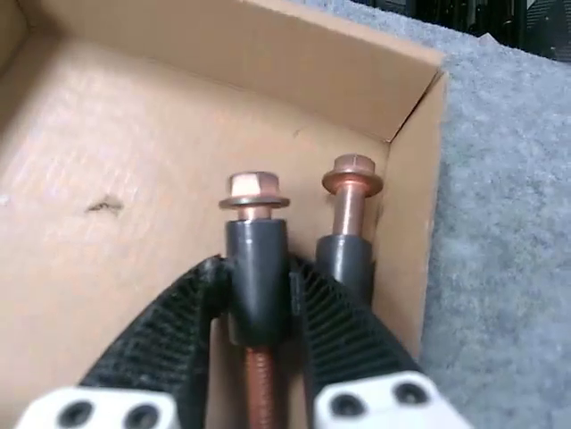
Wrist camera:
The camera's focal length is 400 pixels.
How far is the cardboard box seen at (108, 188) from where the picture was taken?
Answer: Estimated at 14.0cm.
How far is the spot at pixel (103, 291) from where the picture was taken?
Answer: Estimated at 12.8cm.
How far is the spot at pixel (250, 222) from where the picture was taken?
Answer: Estimated at 11.7cm.
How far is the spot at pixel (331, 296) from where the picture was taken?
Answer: Estimated at 11.2cm.
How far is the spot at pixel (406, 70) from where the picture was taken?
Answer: Estimated at 13.4cm.
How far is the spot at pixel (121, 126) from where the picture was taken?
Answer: Estimated at 14.9cm.
